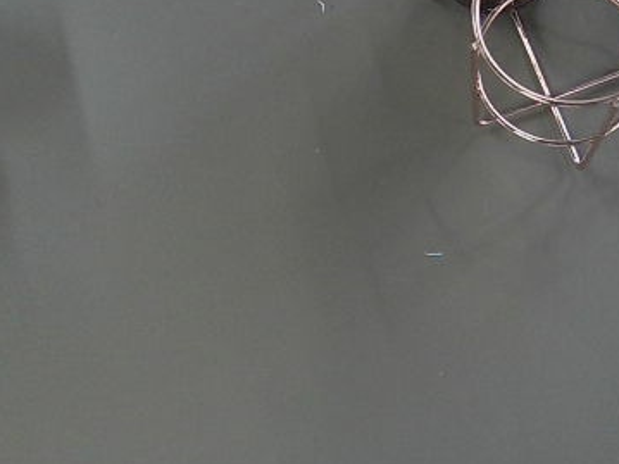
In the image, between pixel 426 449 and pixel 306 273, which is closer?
pixel 426 449

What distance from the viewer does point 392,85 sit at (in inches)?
18.13

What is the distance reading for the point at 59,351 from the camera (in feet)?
1.550

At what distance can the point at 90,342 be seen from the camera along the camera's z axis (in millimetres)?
470

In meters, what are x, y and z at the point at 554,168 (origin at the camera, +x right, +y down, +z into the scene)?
(0.136, -0.035, 0.434)

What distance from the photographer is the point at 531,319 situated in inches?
16.61

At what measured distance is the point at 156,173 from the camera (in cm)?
48.0

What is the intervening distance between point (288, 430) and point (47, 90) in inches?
9.86

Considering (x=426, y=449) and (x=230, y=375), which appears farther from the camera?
(x=230, y=375)

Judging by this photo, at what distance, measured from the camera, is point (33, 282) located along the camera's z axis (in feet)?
1.585

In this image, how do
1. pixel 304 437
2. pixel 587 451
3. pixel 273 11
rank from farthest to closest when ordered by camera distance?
pixel 273 11 → pixel 304 437 → pixel 587 451

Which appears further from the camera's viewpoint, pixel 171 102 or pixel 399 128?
pixel 171 102

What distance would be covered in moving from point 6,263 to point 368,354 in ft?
0.718

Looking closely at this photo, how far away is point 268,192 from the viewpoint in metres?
0.464

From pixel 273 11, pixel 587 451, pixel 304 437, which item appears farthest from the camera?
pixel 273 11

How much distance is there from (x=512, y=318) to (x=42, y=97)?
0.309 metres

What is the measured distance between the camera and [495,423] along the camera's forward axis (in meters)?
0.417

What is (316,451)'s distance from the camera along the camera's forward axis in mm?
433

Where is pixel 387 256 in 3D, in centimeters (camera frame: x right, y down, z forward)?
(4.3, 1.3, 44.4)

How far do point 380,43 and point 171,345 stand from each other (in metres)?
0.210

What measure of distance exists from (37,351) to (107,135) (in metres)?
0.130

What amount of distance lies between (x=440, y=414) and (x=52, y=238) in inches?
9.64

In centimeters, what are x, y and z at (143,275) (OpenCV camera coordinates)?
(-9.3, 2.4, 47.0)
